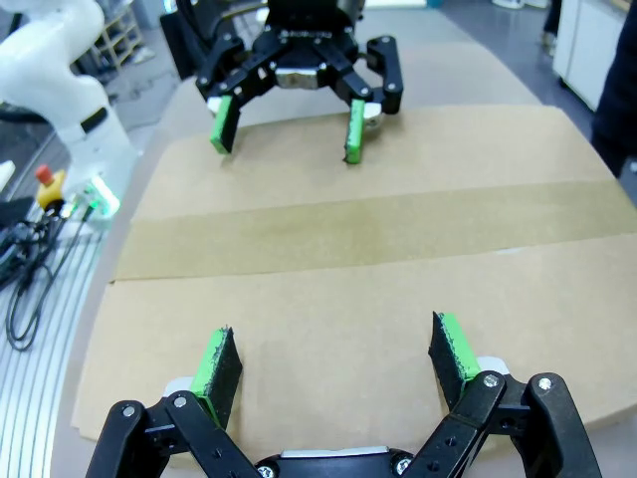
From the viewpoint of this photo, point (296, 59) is 0.246 metres away.
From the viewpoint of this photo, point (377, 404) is 0.127 metres away.
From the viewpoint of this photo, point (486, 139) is 0.233 metres away.
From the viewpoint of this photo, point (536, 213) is 0.185 metres away.
